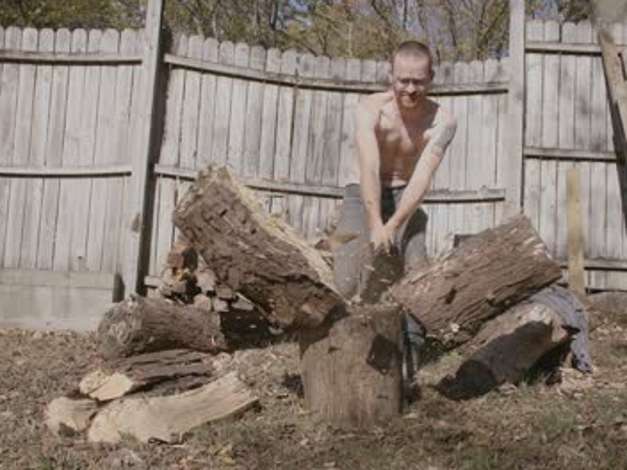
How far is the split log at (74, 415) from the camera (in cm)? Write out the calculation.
Edges: (44, 410), (97, 410)
Real size: about 23.6 cm
Size in the image = 97 - 44 = 53 px
Focal length: about 790 px
Distance from the camera = focal length * real size / size in the image = 790 * 23.6 / 53 = 351.8 cm
